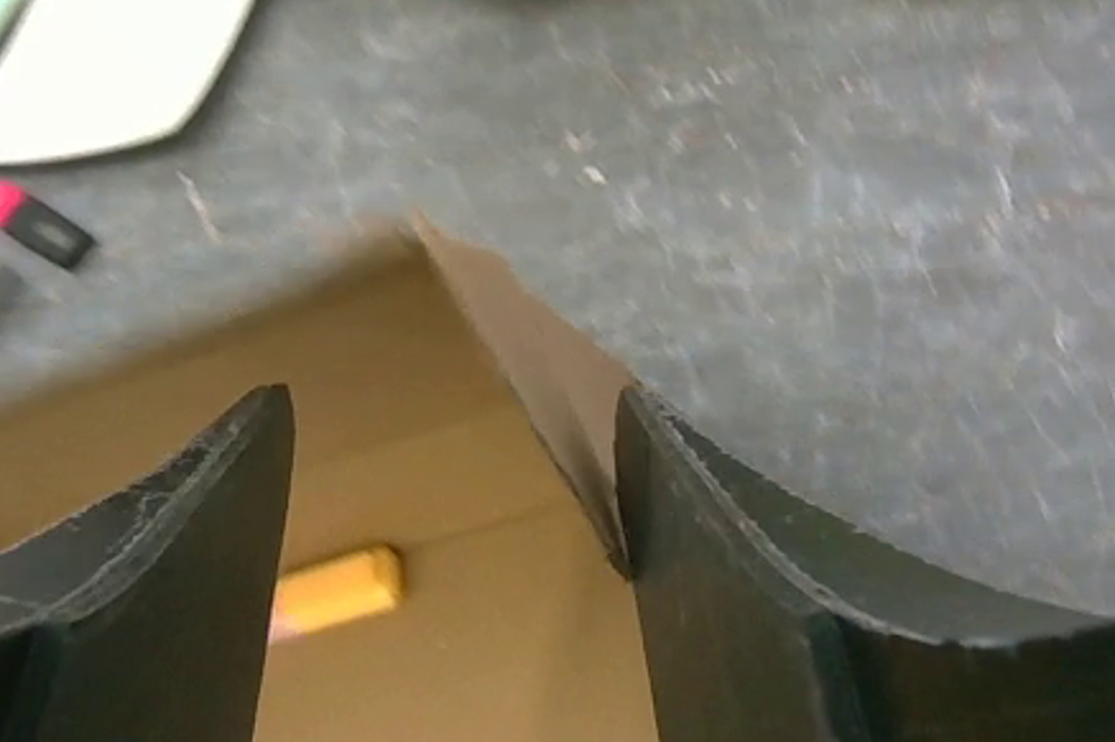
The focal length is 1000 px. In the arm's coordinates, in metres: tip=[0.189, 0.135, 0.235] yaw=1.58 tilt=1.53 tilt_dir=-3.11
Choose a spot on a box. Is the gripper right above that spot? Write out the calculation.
Box: at (465, 733)
Where the gripper would land: (727, 734)
Offset right in the picture ≈ -0.087 m
Offset up in the picture ≈ 0.008 m
Picture right, in the arm's axes = (cos(yaw), sin(yaw)) = (cos(1.58), sin(1.58)) = (-0.009, 1.000)
Picture up, in the arm's axes = (-sin(yaw), cos(yaw)) = (-1.000, -0.009)
Move = offset right × picture right + offset up × picture up = -0.087 × (-0.009, 1.000) + 0.008 × (-1.000, -0.009) = (-0.007, -0.087) m
Goal = tip + move = (0.189, 0.135) + (-0.007, -0.087) = (0.182, 0.048) m
Distance to move = √((-0.007)² + (-0.087)²) = 0.087 m
Lined up (within 0.02 m)? 0.087 ≥ 0.02, so no
